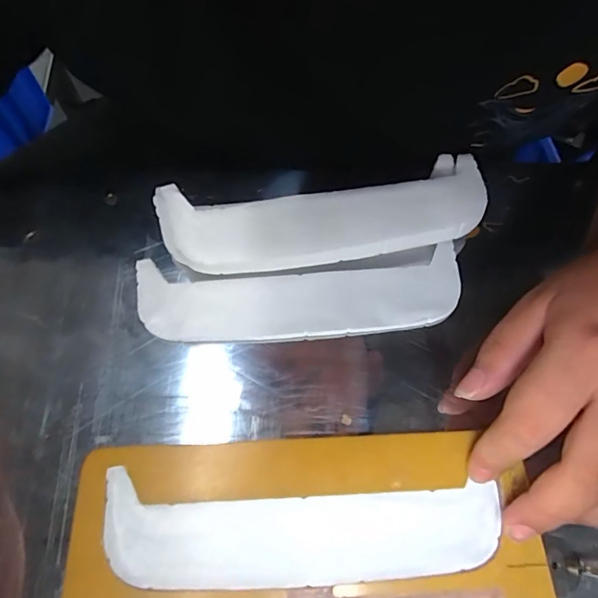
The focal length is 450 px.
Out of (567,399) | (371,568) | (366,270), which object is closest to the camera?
(567,399)

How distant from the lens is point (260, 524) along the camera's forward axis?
0.726 ft

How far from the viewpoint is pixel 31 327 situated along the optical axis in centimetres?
26.6

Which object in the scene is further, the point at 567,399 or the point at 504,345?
the point at 504,345

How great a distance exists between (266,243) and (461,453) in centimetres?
15.7

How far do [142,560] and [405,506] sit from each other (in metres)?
0.130

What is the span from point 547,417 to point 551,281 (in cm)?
7.7

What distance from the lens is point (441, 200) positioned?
27.7 cm

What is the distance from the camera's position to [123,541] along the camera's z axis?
8.50 inches

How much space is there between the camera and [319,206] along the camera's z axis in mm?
270

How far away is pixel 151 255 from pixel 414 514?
0.691 feet

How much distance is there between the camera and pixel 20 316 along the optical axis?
0.879 feet

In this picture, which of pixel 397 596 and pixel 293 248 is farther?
pixel 293 248

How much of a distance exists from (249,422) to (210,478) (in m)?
0.035

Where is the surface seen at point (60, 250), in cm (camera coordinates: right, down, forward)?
(-15.3, -3.1, 28.9)

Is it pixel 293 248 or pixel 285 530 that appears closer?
pixel 285 530

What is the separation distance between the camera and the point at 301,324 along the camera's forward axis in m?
0.266

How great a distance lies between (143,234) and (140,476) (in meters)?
0.148

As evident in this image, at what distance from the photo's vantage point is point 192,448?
0.790 ft

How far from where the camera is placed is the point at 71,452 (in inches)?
9.37

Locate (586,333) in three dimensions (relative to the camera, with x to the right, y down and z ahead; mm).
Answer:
(122, 15, 191)

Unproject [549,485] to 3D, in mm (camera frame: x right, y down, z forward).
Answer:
(106, 79, 190)

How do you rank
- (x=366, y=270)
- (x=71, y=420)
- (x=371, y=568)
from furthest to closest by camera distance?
(x=366, y=270), (x=71, y=420), (x=371, y=568)
